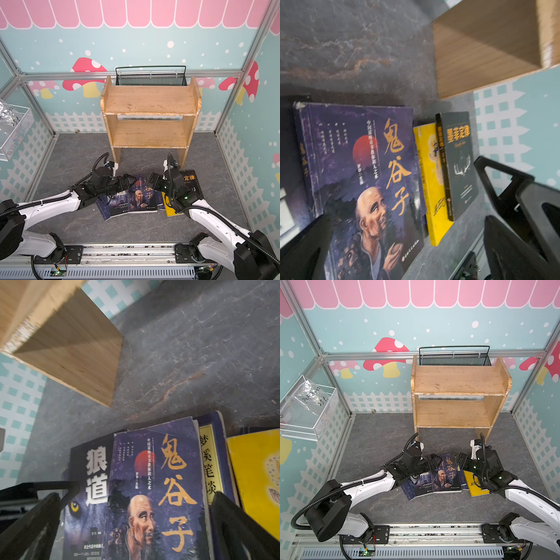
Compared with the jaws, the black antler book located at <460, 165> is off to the right.
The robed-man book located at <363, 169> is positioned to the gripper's left.
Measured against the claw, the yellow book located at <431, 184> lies right.
